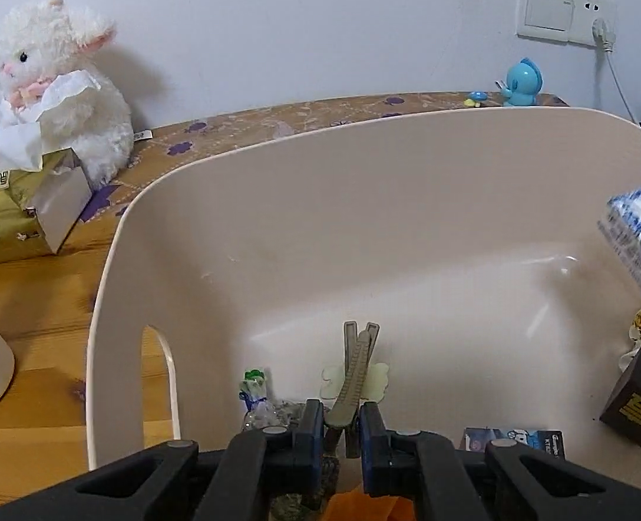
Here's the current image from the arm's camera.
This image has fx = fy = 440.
Q1. Can you see the wooden worktop?
A1. yes

Q2. Which is nearer in depth, the point at (536, 425) or the beige tub seen at (401, 204)? Use a full sentence. Write 'not visible' for anything that's not in the picture.
A2. Between the point at (536, 425) and the beige tub seen at (401, 204), the one that comes first in depth is the point at (536, 425).

Q3. Distance, the point at (36, 157) to the point at (182, 271), in inches? Use a full sentence.
A3. Taking depth into account, the point at (36, 157) and the point at (182, 271) are 10.3 inches apart.

